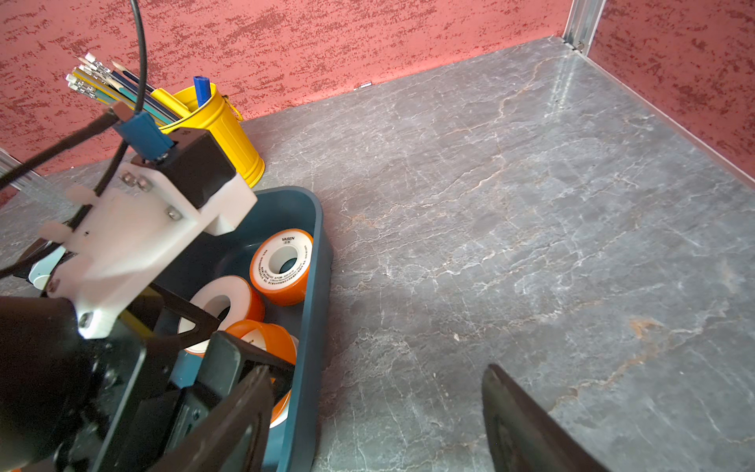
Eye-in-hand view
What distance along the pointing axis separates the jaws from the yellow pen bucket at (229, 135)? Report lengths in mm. The along-axis distance from the fingertips to the yellow pen bucket at (229, 135) works out to 295 mm.
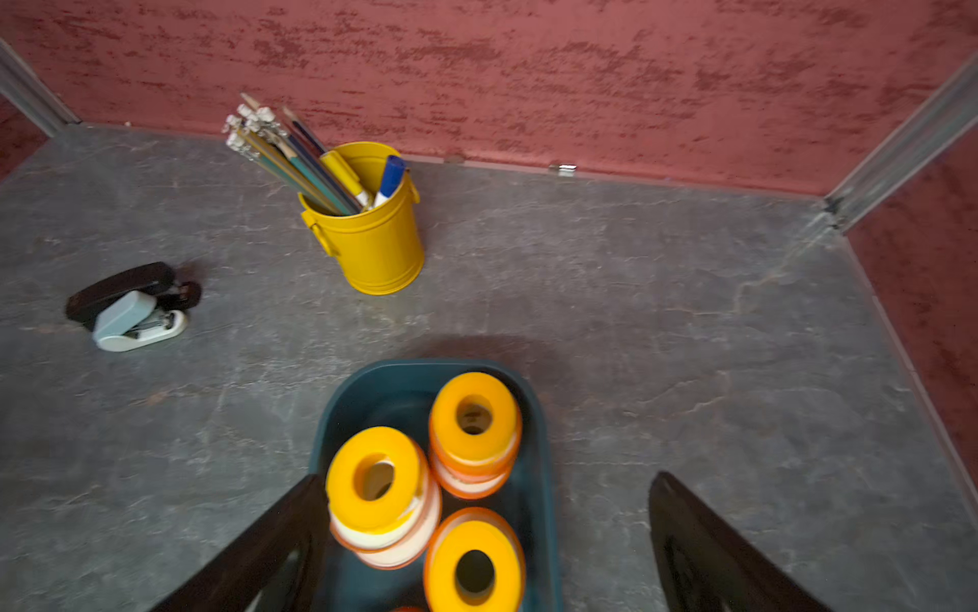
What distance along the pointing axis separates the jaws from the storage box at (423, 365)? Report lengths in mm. The along-axis distance from the fingertips to the storage box at (423, 365) works out to 160 mm.
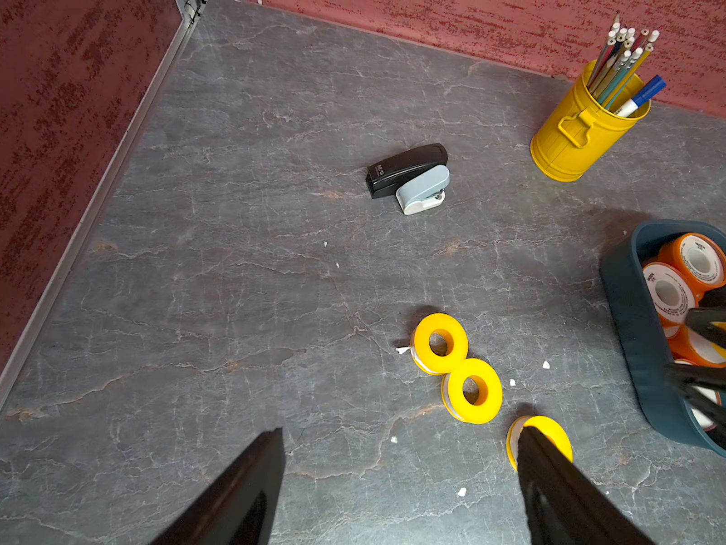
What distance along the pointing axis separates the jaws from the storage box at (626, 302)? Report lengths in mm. The along-axis distance from the fingertips to the storage box at (626, 302) works out to 245 mm.
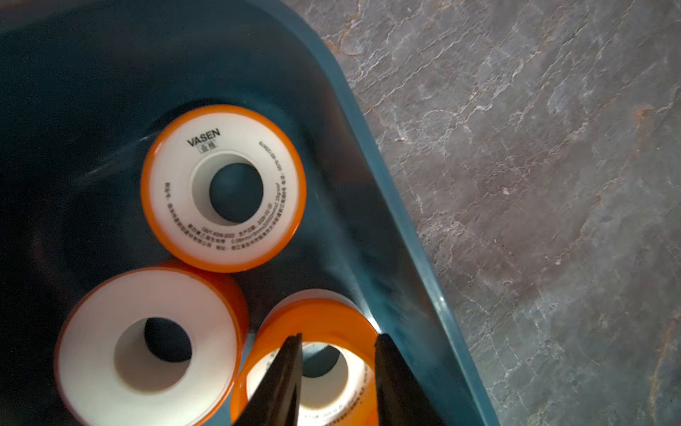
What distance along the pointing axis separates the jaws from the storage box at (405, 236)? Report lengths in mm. The along-axis distance from the fingertips to the storage box at (405, 236) works out to 6 mm.
